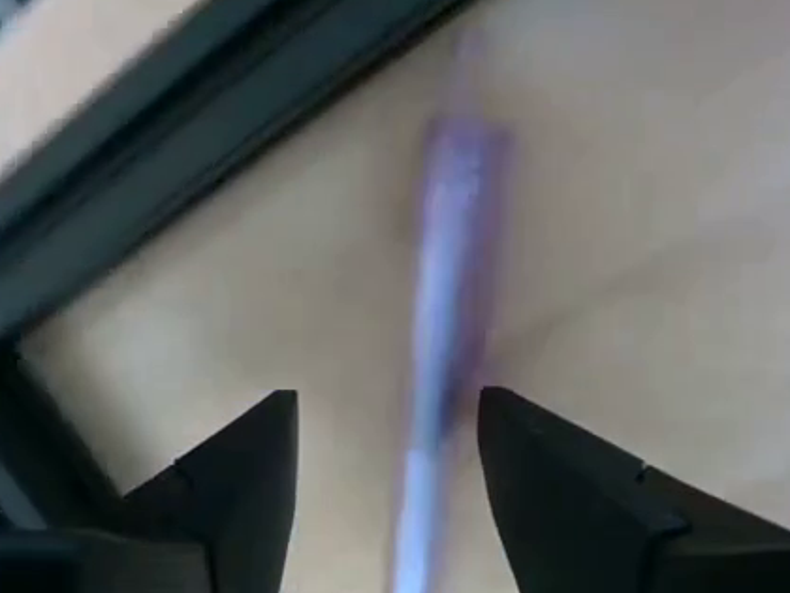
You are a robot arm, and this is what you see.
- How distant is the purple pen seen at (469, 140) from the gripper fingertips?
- Approx. 50 millimeters.
